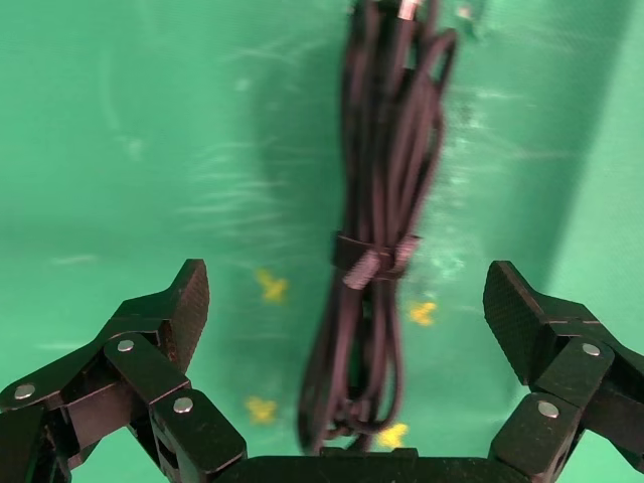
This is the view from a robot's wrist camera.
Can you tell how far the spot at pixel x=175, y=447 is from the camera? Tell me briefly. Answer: Somewhere near 79 mm.
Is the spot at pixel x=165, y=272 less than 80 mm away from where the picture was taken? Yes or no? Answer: no
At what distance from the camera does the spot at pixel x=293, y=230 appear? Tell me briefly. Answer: I'd estimate 176 mm.
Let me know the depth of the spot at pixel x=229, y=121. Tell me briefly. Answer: I'd estimate 167 mm.
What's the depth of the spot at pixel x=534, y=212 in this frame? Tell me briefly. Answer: The camera is 169 mm from the spot at pixel x=534, y=212.
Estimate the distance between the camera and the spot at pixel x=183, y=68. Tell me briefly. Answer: Maybe 163 mm.
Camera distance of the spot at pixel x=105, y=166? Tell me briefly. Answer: 174 mm.
